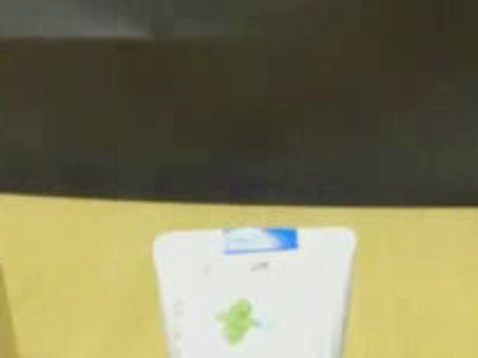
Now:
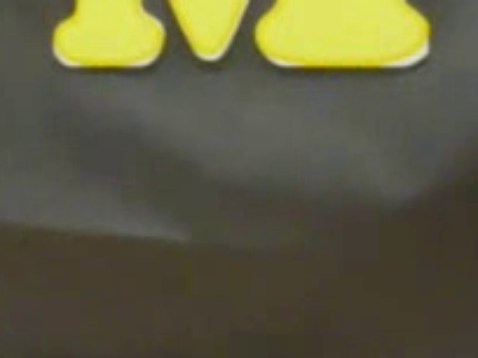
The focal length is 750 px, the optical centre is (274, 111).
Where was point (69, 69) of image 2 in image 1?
out of view
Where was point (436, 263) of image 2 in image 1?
[372, 51]
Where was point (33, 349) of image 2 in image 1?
[9, 151]
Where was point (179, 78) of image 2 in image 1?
out of view
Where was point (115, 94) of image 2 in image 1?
out of view
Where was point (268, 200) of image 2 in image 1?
[219, 0]
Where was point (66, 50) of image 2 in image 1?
out of view
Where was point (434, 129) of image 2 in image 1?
out of view
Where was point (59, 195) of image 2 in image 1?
[31, 10]
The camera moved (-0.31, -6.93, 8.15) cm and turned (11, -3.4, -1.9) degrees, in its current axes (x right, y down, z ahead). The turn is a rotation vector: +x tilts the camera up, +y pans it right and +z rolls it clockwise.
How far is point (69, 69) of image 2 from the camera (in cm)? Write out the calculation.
In image 1: out of view, so can't triangulate
Depth by eye ≈ 68.2 cm
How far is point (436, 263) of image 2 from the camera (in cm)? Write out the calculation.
In image 1: (372, 51)
Lens distortion: too large to triangulate
Depth by eye ≈ 59.3 cm
